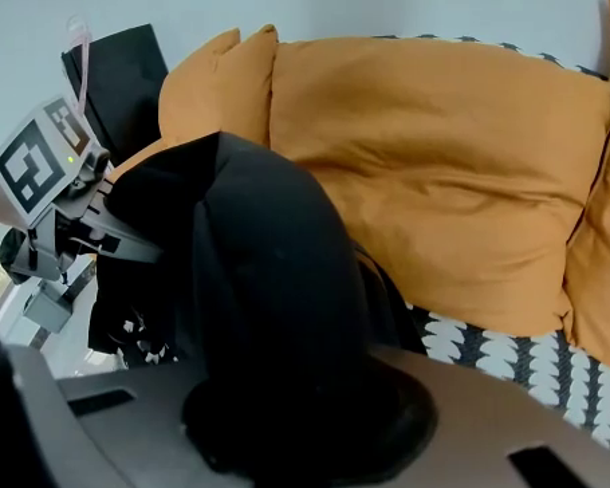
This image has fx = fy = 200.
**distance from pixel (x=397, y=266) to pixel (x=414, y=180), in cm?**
9.8 cm

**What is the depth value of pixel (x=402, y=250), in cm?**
18.8 cm

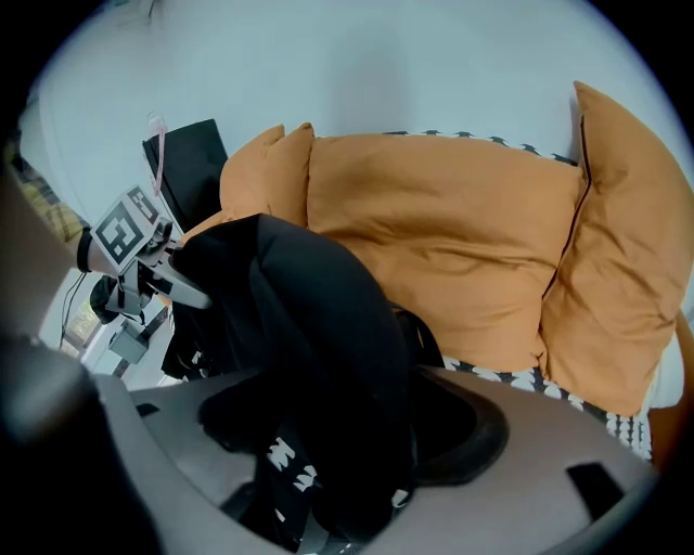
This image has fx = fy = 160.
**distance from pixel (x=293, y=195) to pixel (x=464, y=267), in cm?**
39.4 cm

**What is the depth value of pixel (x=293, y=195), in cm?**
37.2 cm

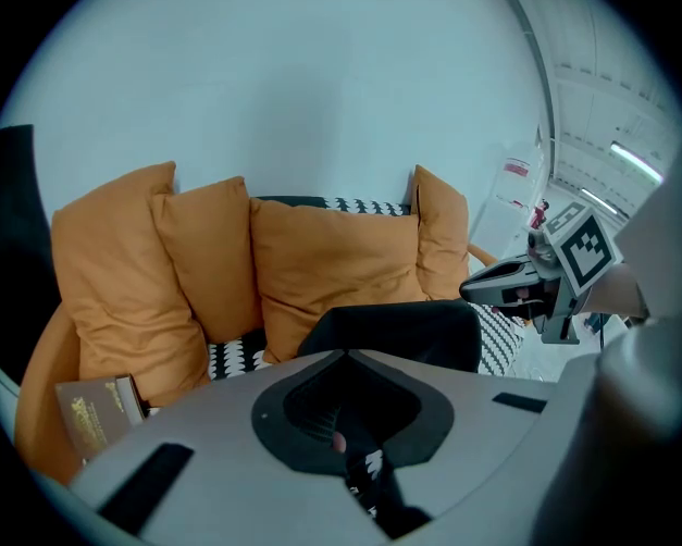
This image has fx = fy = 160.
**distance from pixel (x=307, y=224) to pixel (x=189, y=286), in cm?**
26.6 cm

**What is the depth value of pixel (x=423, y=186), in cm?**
52.1 cm

